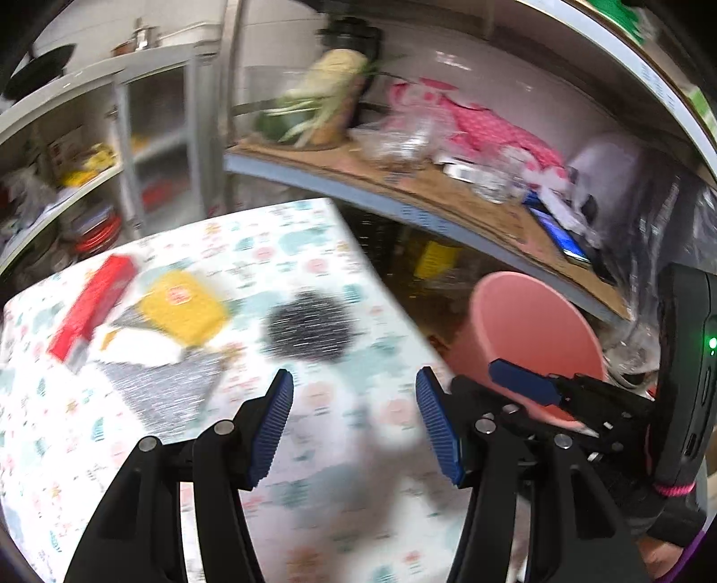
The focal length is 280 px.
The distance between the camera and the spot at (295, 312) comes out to 0.243 metres.
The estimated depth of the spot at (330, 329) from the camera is 0.238 metres.
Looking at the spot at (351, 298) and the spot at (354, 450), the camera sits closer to the spot at (354, 450).
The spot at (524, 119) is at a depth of 0.474 metres.
